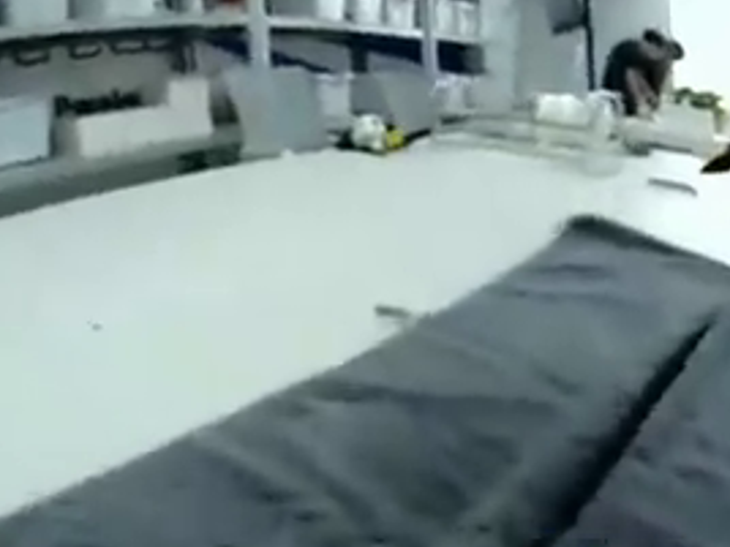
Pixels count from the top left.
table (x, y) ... 23,322
